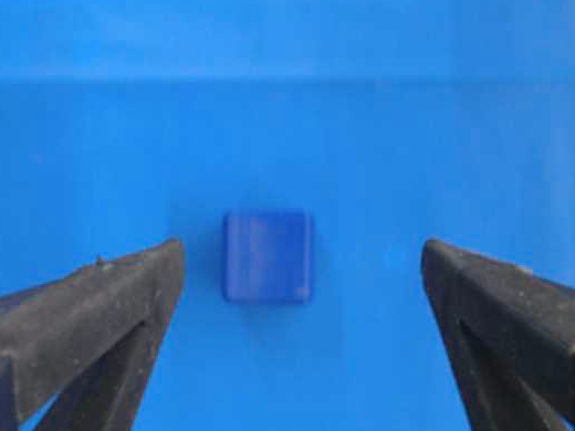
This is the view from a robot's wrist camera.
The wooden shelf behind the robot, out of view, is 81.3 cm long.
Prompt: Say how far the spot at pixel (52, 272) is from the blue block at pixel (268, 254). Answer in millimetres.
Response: Approx. 114mm.

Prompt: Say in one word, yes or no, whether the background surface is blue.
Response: Yes

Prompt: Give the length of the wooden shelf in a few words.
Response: 81.3 cm

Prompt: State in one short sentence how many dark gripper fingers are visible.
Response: There are two dark gripper fingers visible.

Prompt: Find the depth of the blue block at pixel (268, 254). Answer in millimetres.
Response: Approx. 295mm.

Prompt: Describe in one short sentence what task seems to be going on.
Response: The gripper seems to be getting ready to pick up a small blue block.

